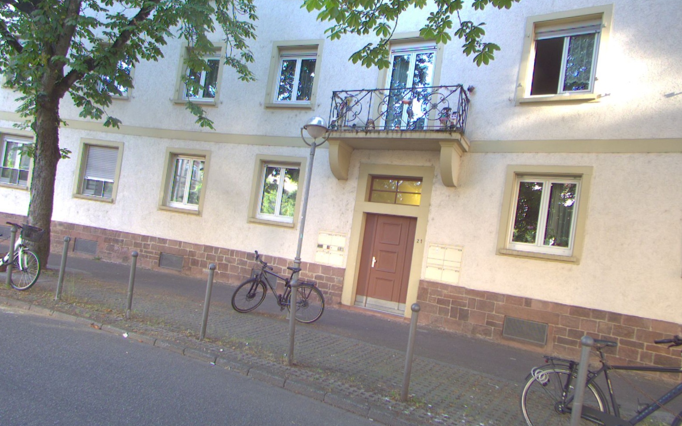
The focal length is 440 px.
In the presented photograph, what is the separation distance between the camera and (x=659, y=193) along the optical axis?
25.9ft

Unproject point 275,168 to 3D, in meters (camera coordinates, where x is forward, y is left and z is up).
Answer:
(11.79, 1.76, 1.16)

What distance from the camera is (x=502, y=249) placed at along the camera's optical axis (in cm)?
899

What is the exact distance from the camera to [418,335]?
8.42 meters

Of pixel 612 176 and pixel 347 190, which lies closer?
pixel 612 176

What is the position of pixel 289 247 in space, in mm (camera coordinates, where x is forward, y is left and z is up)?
(11153, 1322, -860)

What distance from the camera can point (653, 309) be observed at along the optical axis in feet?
25.0

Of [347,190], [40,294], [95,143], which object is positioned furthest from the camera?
[95,143]

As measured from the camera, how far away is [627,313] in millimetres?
7802

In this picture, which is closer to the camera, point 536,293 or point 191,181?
point 536,293

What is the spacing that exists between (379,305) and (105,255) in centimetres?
837

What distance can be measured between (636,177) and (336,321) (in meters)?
6.03

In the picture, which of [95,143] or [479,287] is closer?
[479,287]

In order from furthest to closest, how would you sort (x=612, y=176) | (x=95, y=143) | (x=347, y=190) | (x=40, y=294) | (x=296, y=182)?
(x=95, y=143), (x=296, y=182), (x=347, y=190), (x=612, y=176), (x=40, y=294)

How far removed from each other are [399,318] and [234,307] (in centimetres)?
385

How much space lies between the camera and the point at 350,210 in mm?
10687

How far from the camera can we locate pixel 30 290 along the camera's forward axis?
24.5 ft

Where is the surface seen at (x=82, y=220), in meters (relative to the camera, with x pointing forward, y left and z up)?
(13.03, 7.88, -0.22)

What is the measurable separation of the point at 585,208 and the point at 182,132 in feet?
34.0

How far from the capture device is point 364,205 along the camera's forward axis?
10.6 m

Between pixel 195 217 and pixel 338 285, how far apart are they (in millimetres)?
4679

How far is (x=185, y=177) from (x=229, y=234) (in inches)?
106

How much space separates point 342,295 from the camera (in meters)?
10.4
